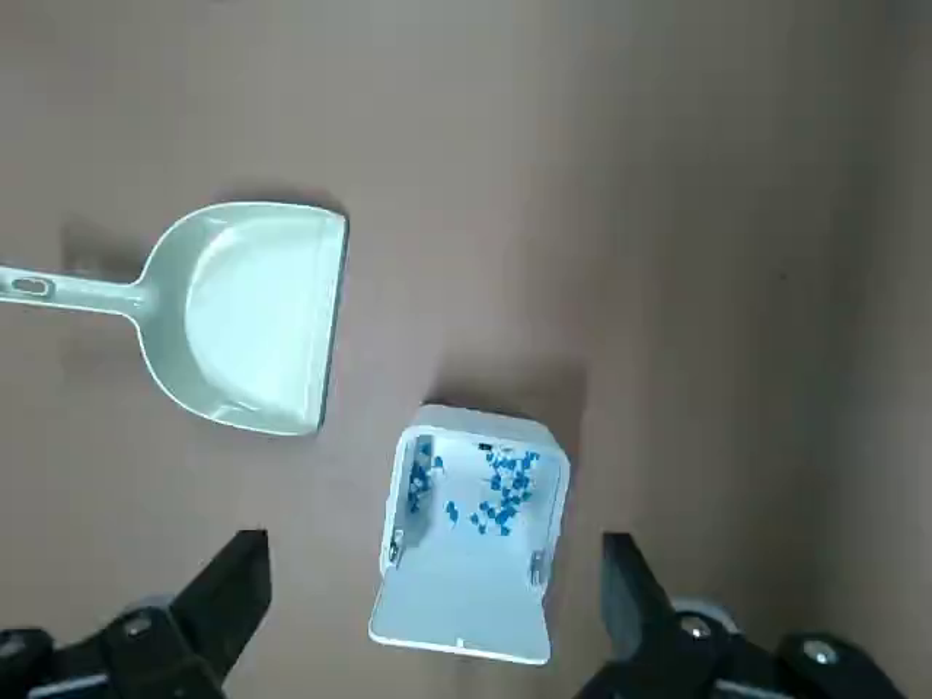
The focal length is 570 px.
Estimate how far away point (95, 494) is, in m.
0.611
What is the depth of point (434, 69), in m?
0.554
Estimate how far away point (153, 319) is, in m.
0.577
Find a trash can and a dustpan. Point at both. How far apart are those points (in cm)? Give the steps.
Trash can: pixel (475, 533), depth ≈ 60.6 cm
Dustpan: pixel (254, 321), depth ≈ 58.6 cm
Offset across the image ≈ 32.3 cm
Depth offset = 60.6 − 58.6 = 2.0 cm
Total distance = √(offset across the image² + depth offset²) = √(32.3² + 2.0²) = 32.4 cm
